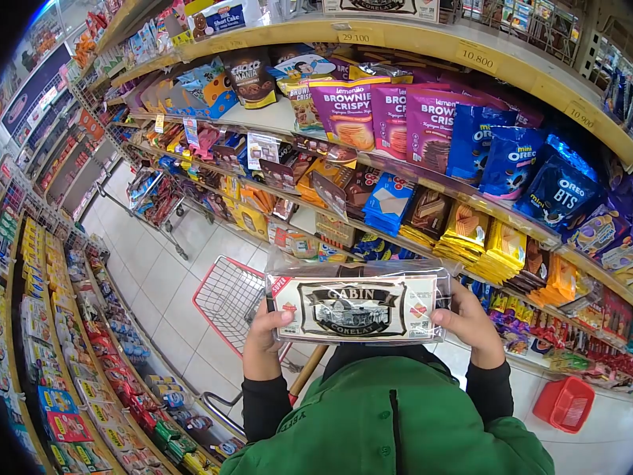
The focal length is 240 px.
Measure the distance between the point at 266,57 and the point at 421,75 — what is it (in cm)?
36.0

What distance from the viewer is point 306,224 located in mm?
953

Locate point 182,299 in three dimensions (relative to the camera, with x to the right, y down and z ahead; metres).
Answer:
(-0.863, 0.389, 1.347)

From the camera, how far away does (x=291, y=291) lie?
275mm

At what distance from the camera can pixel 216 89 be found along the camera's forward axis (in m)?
0.54

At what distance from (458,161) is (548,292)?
0.38m

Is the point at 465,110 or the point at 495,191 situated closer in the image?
the point at 465,110

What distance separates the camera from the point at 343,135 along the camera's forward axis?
41.5 centimetres

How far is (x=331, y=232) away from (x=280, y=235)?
15.47 inches

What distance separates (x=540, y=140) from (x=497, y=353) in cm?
32.5

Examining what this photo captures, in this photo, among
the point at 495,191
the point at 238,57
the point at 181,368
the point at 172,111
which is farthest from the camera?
the point at 181,368

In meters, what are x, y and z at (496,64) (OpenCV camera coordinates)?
(0.194, -0.197, 0.161)

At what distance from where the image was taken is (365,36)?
0.23m

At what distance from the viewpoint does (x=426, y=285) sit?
23.6 cm

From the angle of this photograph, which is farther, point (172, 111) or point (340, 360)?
point (172, 111)

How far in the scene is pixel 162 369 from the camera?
3.330ft

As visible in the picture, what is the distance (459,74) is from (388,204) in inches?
12.74

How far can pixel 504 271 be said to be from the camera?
0.40 m

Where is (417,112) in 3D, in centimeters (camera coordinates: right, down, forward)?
(14.7, -19.0, 30.9)

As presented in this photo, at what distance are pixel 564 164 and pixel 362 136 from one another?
346 mm

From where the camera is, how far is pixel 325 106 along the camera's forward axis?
1.192ft

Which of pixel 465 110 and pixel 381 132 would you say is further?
pixel 381 132

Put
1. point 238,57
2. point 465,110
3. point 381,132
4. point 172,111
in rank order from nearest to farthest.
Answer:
point 465,110
point 381,132
point 238,57
point 172,111
